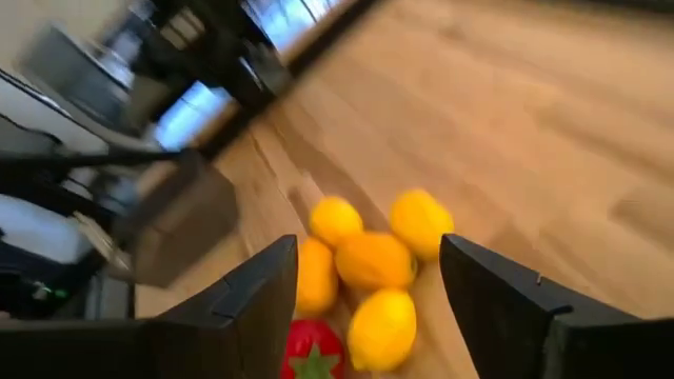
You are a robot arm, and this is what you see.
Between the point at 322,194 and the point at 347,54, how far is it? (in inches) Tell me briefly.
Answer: 11.2 in or so.
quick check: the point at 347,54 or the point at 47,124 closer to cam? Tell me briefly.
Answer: Closer: the point at 347,54
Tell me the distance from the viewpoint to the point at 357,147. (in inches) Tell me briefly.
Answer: Around 17.8 in.
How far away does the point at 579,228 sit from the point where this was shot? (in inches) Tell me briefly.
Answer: About 10.5 in from the camera.
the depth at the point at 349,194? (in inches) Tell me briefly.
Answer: 16.5 in or so.
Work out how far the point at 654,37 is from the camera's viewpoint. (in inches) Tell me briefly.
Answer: Roughly 12.3 in from the viewpoint.
